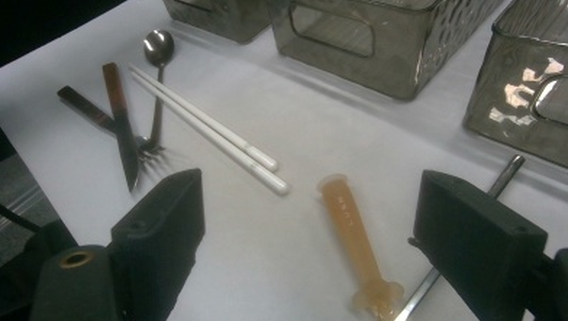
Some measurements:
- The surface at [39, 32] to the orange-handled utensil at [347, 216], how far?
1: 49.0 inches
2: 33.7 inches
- 1
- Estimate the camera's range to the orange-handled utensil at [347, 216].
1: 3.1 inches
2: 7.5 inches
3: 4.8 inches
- 2
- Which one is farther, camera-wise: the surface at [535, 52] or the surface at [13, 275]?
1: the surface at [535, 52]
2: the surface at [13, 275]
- 2
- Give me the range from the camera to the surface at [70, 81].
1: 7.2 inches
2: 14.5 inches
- 2
